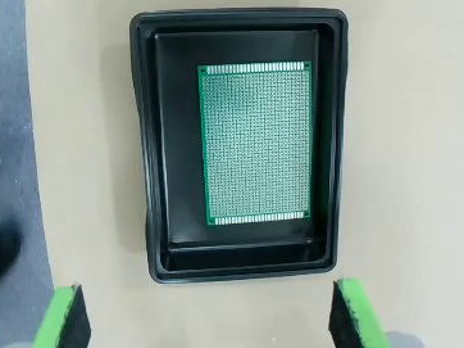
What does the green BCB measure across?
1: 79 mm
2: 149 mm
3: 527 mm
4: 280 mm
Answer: 1: 79 mm
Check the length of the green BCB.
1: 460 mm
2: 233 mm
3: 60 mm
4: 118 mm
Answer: 4: 118 mm
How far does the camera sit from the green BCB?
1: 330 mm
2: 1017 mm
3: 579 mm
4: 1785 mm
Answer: 1: 330 mm
